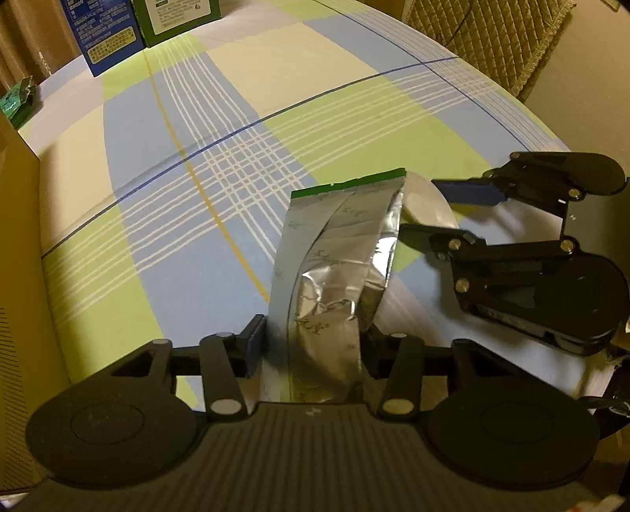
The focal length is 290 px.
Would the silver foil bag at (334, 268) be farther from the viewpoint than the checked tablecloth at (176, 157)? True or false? false
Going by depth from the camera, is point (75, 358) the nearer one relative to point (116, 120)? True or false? true
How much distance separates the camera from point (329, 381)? 105 mm
